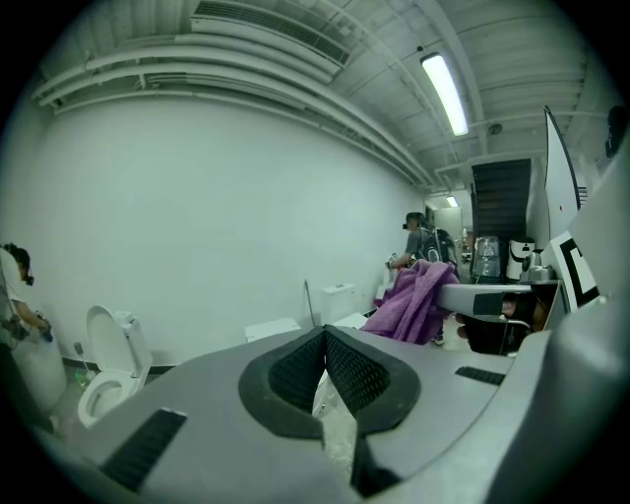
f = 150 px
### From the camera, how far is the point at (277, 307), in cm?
Its depth is about 157.4 cm.

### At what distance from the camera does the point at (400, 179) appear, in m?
The depth is 2.784 m.

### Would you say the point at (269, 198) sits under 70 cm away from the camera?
no

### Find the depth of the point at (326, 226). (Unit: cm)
Roughly 183.5 cm.

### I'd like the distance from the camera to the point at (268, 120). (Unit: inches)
Looks like 51.2 in.

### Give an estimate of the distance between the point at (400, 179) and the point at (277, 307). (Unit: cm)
approx 333.7 cm

